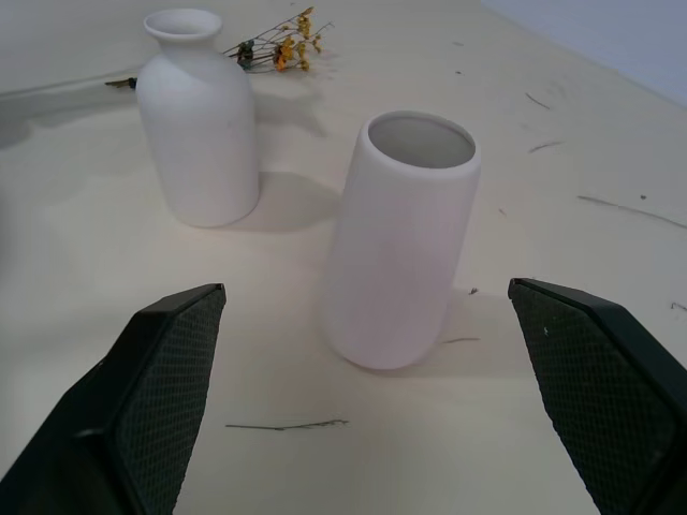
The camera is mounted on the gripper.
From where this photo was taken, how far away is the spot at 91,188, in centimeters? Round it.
34 centimeters
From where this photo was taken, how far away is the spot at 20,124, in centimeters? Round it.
39 centimeters
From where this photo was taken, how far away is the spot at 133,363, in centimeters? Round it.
6 centimeters
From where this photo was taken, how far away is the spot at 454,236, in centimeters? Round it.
19 centimeters
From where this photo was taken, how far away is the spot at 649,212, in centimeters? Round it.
38 centimeters
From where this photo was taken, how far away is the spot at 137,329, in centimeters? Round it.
7 centimeters
